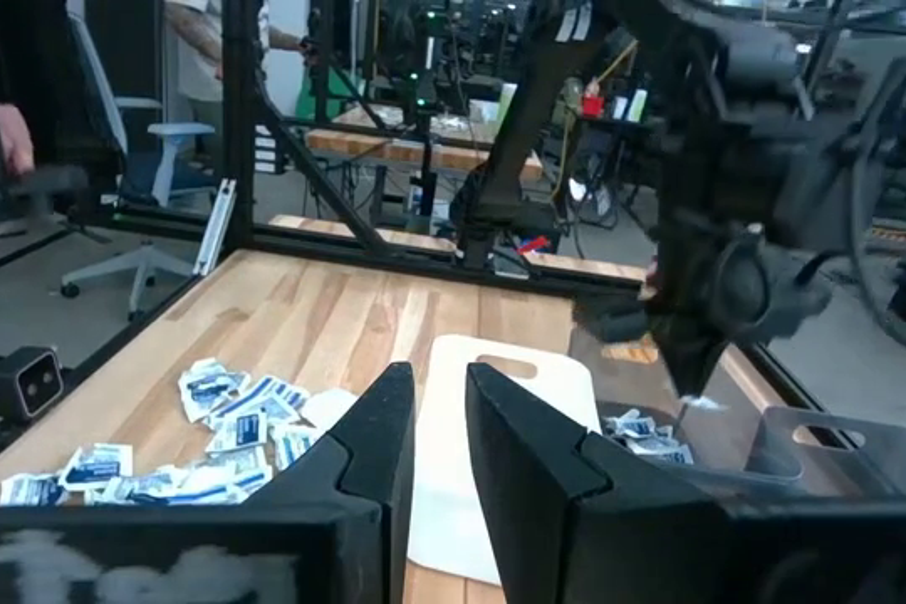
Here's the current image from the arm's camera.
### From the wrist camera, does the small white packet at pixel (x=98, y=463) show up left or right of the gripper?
Left.

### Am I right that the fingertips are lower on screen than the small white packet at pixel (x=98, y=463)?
No.

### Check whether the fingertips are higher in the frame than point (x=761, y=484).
Yes.

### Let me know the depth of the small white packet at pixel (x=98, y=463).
Approximately 41.9 cm.

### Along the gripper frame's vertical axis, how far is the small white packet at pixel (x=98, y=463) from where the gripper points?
Down: 21.2 cm.

